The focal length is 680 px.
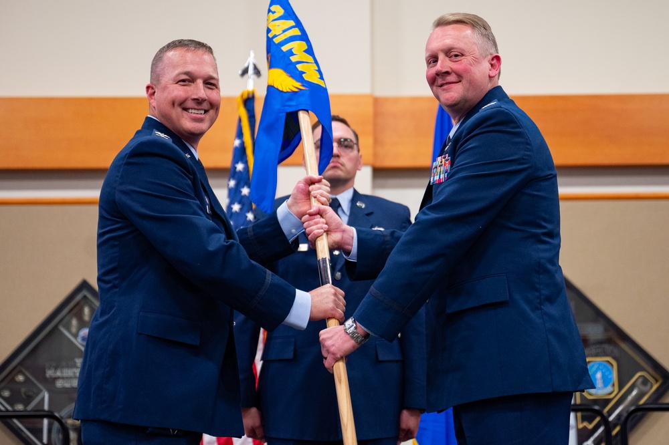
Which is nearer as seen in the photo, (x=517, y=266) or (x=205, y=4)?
(x=517, y=266)

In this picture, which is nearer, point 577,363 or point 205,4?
point 577,363

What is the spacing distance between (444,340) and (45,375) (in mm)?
3409

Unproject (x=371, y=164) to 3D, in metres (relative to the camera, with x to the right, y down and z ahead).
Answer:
(0.25, -0.39, 4.59)

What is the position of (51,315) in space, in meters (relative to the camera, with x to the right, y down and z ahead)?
(-1.88, 0.62, 4.53)

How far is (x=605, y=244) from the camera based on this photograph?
182 inches

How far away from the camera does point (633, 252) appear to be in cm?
463

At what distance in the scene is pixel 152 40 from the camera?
487cm

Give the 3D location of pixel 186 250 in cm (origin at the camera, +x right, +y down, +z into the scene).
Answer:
(-42, 8, 196)

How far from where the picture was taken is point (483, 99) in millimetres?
2240

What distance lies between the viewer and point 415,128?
470 centimetres

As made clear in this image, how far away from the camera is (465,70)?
225 centimetres

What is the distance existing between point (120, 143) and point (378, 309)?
3184 millimetres

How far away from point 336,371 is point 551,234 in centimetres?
84

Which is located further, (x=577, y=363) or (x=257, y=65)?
(x=257, y=65)

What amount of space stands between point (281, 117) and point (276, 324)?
3.31ft

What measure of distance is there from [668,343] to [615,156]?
1.30 meters

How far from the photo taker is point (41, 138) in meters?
4.72

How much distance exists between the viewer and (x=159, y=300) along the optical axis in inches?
76.4

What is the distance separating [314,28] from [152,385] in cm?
329

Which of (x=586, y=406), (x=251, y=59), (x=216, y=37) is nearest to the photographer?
(x=586, y=406)

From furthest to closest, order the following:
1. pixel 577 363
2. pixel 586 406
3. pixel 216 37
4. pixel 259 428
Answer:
pixel 216 37
pixel 586 406
pixel 259 428
pixel 577 363

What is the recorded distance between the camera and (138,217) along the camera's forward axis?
1964 millimetres
